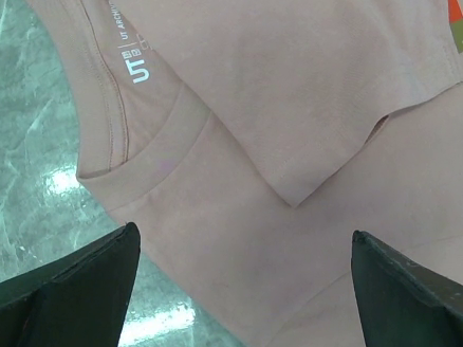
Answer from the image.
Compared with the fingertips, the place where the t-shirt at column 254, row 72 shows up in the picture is higher.
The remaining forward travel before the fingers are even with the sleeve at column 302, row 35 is 15.4 cm.
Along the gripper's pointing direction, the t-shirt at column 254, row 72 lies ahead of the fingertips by 13.4 cm.
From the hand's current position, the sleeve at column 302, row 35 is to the right.
